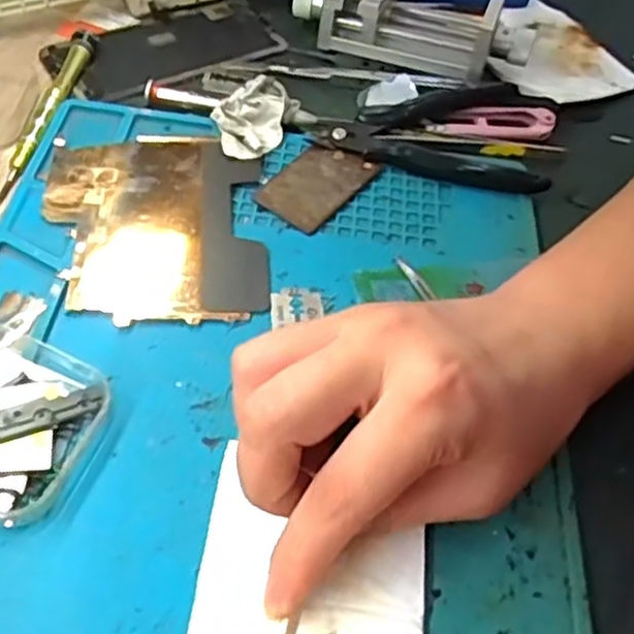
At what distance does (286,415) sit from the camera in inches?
8.61

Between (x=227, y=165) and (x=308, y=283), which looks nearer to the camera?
(x=308, y=283)

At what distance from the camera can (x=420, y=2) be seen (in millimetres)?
462

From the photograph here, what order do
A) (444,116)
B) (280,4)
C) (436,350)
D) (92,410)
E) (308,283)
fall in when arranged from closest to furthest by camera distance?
(436,350) → (92,410) → (308,283) → (444,116) → (280,4)

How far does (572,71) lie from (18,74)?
323mm

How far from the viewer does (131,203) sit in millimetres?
338

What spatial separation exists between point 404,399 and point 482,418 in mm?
25

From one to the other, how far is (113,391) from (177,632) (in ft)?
0.296

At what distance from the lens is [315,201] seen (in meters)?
0.353

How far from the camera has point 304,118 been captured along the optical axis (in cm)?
39.1

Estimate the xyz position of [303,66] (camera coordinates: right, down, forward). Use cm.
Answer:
(-0.8, -14.7, 42.4)

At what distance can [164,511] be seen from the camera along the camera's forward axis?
0.261 m

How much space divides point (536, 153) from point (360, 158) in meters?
0.095

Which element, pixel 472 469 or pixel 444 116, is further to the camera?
pixel 444 116

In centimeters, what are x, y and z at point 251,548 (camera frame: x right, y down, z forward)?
(-2.2, 7.6, 24.6)

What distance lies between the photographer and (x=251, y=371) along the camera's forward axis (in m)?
0.238

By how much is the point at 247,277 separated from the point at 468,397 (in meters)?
0.134

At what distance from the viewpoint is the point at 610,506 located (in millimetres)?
282

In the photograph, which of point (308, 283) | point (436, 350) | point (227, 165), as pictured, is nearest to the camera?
point (436, 350)

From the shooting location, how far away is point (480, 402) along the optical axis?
22.4cm

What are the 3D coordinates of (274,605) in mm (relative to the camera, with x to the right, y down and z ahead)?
(-14, 90, 238)

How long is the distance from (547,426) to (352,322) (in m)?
0.074

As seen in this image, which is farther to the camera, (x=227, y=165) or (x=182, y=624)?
(x=227, y=165)
